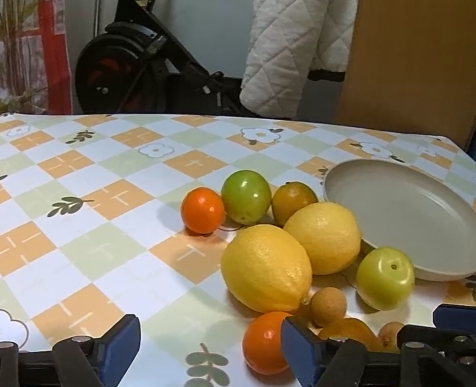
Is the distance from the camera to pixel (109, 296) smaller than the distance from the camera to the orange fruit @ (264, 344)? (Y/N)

N

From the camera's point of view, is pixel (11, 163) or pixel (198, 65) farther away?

Pixel (198, 65)

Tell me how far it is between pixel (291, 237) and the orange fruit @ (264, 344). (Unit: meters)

0.077 meters

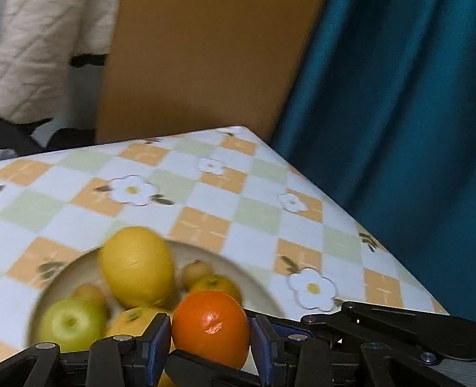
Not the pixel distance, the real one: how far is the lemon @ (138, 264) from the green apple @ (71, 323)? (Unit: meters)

0.063 meters

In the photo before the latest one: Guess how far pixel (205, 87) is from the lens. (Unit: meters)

0.978 meters

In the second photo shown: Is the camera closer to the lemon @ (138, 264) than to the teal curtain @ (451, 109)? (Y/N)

Y

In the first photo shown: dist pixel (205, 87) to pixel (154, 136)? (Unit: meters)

0.560 meters

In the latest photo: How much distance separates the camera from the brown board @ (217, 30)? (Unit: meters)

0.512 meters

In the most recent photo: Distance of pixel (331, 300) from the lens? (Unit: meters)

0.329 meters

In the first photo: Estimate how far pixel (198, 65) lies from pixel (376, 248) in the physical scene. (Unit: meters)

1.016 meters

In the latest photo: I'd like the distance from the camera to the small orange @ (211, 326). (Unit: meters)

0.134 meters

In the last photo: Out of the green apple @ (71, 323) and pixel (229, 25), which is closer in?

The green apple @ (71, 323)

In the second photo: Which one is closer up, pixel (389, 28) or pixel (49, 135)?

Pixel (389, 28)

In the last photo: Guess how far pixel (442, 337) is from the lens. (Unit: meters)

0.134 meters

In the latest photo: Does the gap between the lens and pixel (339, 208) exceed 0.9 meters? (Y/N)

N

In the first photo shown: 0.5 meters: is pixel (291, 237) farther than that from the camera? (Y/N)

N

